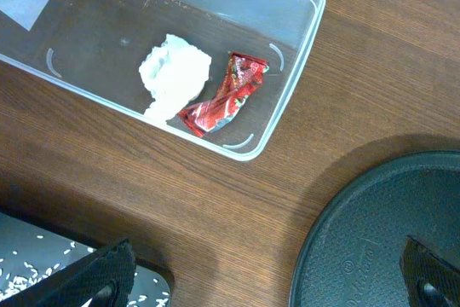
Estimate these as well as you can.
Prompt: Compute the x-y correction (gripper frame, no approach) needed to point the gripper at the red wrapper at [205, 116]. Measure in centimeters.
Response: 7 to the left, then 2 down

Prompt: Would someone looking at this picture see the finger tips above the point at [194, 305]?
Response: yes

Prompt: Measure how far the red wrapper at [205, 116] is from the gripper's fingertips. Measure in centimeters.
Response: 23

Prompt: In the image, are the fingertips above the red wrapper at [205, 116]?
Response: no

